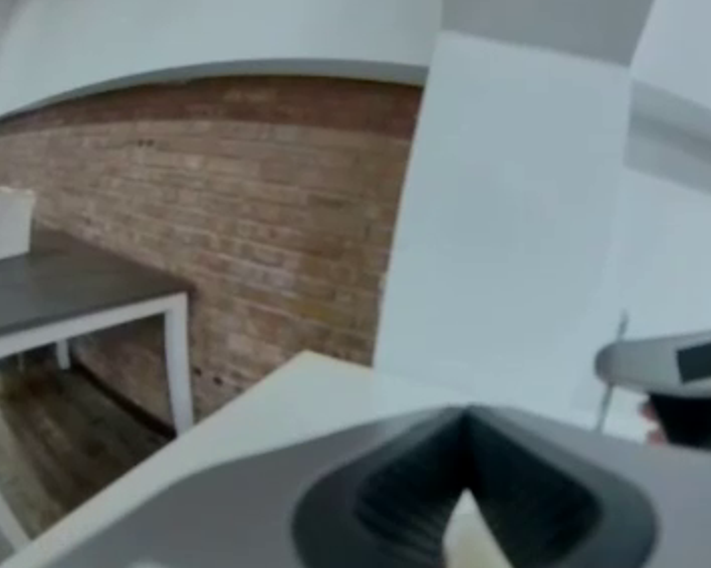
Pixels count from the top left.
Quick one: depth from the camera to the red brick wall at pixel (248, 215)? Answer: 90.1 cm.
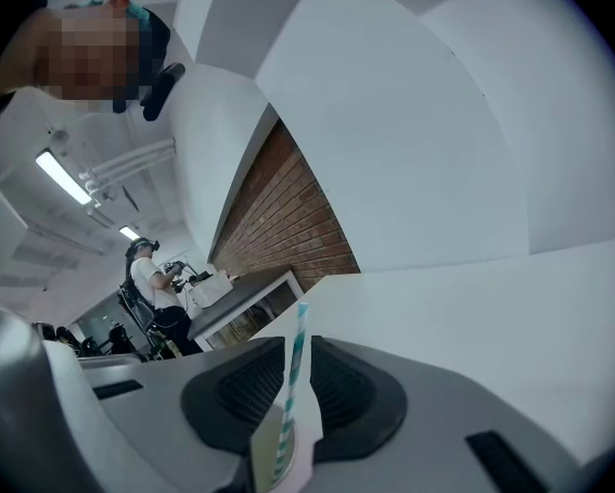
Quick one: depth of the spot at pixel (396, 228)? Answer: 33.9 cm.
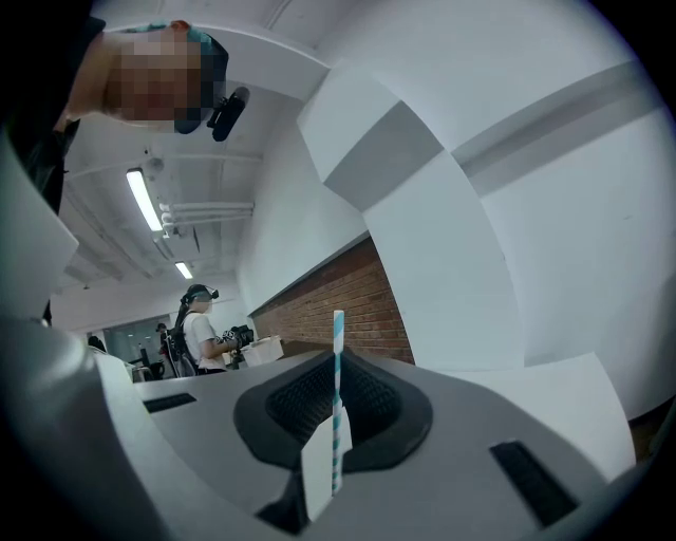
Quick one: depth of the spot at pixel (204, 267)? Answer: 365.0 cm.
